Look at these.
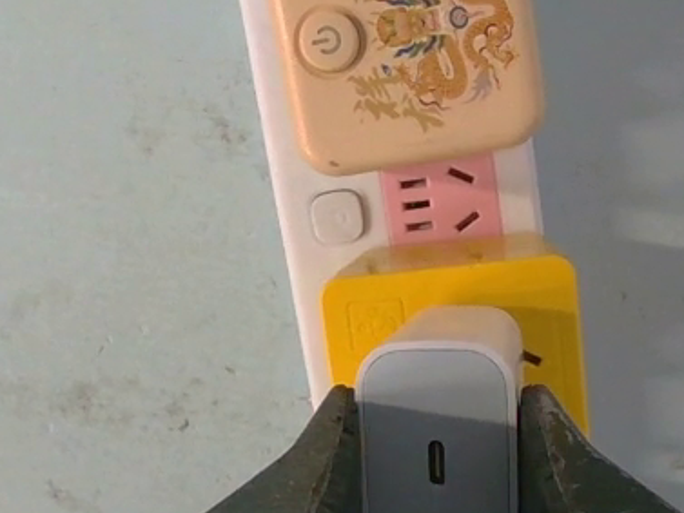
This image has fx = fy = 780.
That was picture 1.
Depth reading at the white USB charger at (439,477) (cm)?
roughly 12 cm
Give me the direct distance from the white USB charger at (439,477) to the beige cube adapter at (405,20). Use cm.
roughly 9 cm
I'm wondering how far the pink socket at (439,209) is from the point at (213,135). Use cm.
roughly 10 cm
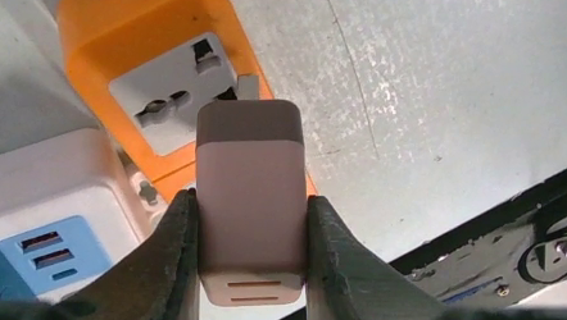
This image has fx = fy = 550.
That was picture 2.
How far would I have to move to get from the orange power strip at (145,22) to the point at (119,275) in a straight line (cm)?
roughly 8 cm
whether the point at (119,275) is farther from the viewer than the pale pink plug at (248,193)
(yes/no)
no
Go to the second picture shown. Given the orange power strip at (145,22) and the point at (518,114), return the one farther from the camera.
the point at (518,114)
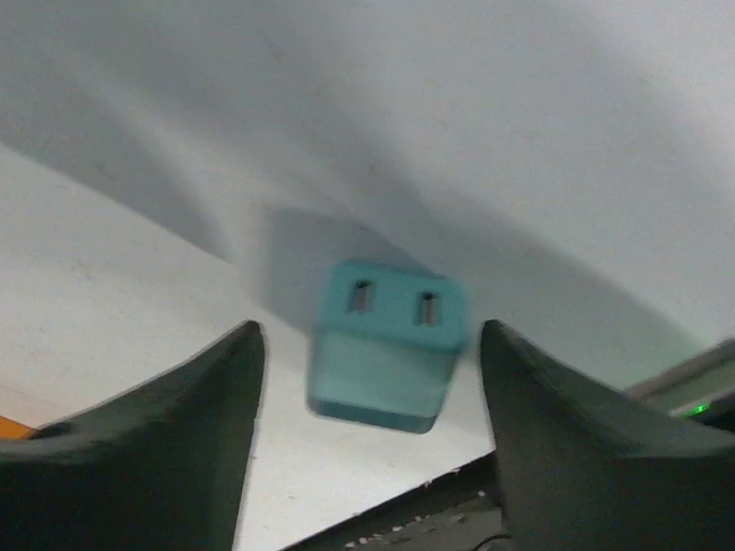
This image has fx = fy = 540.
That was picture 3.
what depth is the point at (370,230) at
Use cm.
roughly 14 cm
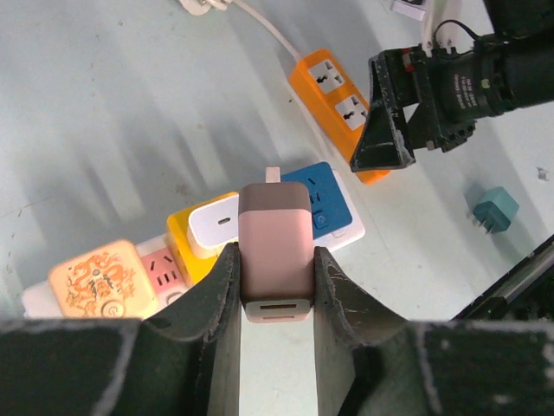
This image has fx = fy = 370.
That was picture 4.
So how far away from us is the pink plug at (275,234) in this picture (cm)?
roughly 13 cm
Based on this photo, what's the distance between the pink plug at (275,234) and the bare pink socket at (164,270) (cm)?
roughly 22 cm
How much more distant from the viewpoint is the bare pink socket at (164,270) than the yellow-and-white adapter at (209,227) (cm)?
roughly 8 cm
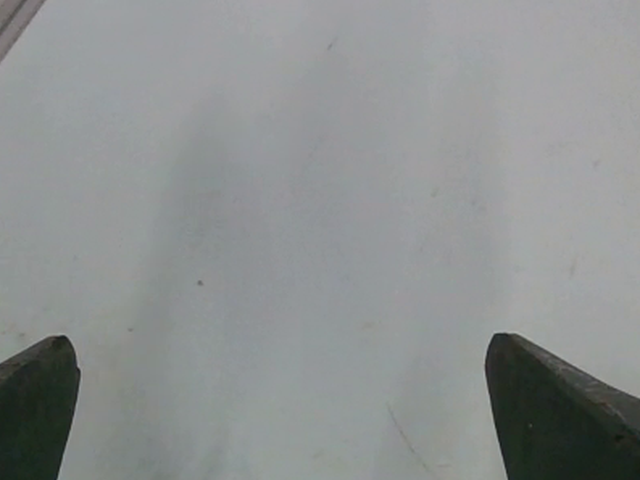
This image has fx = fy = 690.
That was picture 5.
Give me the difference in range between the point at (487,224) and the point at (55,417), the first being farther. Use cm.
roughly 19 cm
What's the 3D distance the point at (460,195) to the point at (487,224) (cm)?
roughly 2 cm
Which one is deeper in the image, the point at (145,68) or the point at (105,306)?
the point at (145,68)
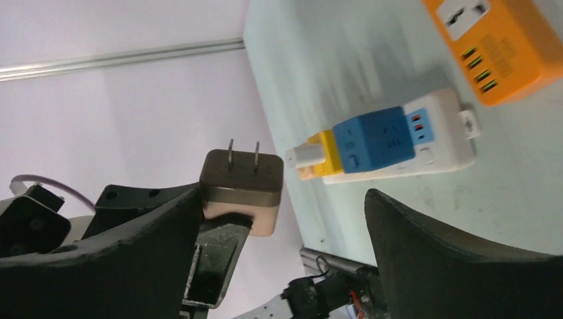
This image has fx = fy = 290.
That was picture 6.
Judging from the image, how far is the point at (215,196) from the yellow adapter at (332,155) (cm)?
roughly 25 cm
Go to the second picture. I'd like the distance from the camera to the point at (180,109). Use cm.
roughly 16 cm
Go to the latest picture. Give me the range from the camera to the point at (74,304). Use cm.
roughly 6 cm
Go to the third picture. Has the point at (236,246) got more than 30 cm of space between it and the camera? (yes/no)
no
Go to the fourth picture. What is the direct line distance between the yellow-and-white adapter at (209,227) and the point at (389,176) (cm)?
roughly 28 cm
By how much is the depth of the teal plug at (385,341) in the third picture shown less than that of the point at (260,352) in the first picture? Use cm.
13 cm
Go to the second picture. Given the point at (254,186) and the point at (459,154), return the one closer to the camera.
the point at (254,186)
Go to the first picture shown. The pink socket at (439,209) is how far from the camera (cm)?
roughly 19 cm
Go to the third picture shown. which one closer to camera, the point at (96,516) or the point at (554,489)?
the point at (96,516)
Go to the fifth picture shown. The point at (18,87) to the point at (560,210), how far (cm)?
roughly 27 cm
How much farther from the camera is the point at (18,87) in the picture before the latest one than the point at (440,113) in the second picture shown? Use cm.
9 cm
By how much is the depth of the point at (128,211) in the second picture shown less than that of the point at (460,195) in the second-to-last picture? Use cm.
14 cm
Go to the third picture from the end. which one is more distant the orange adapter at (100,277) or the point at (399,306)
the point at (399,306)
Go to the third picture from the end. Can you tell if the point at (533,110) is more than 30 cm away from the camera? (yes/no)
yes
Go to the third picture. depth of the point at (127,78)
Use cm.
roughly 12 cm
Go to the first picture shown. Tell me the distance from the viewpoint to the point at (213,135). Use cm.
roughly 26 cm
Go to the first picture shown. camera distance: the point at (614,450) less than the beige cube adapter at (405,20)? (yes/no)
no
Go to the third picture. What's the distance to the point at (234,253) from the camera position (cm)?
roughly 16 cm
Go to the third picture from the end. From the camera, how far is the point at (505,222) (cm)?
roughly 45 cm
